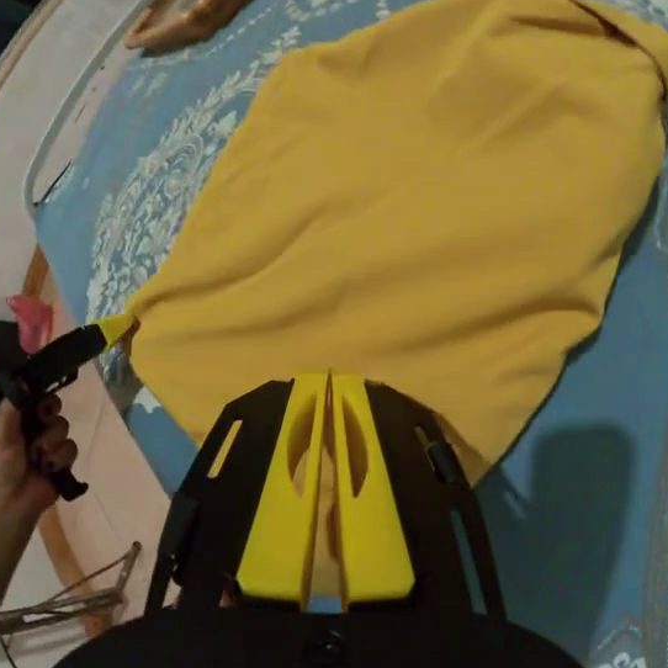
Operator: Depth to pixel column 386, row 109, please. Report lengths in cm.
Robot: About 29.4 cm.
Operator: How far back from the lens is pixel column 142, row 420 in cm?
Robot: Maybe 41.5 cm.
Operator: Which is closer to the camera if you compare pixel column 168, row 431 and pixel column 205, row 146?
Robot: Going with pixel column 168, row 431.
